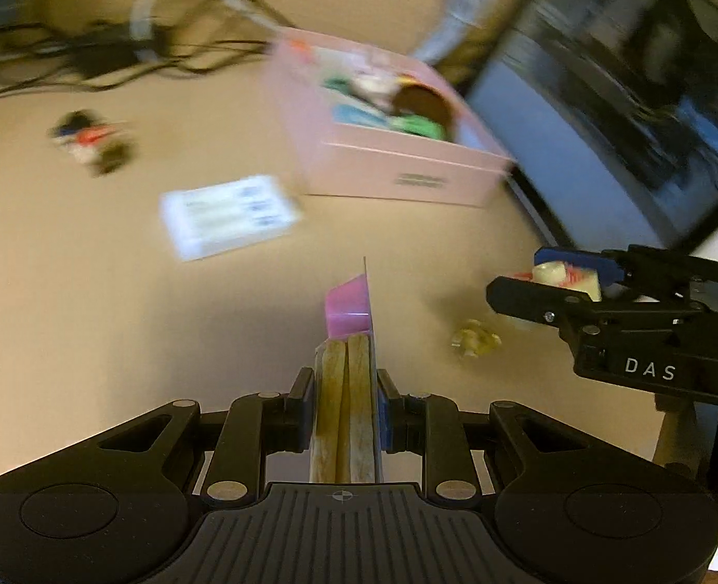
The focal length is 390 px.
Query: Length of the straight line joining point <200, 232> and the screen @ <641, 96>? Use m.
Result: 0.422 m
Query: Are the camera and the tan table @ <80, 304> separated by more than 0.1 m?
Result: yes
Query: For this photo, is the white flat pack @ <228, 213> or the screen @ <641, 96> closer to the camera?
Result: the white flat pack
Query: Quick check: how far is the white flat pack @ <228, 213> from the open pink box @ <391, 169>? Use m.
Result: 0.138 m
Query: How far is point <200, 232> from where the picture was taken? Use m.
Result: 0.222 m
Query: Depth to the open pink box @ <391, 169>, please. Use m.
Result: 0.306 m
Query: Is point <492, 441> more remote from the camera than point <346, 385>?
Result: no
Query: Camera-to-point <123, 312> range? Use m.
Result: 0.188 m
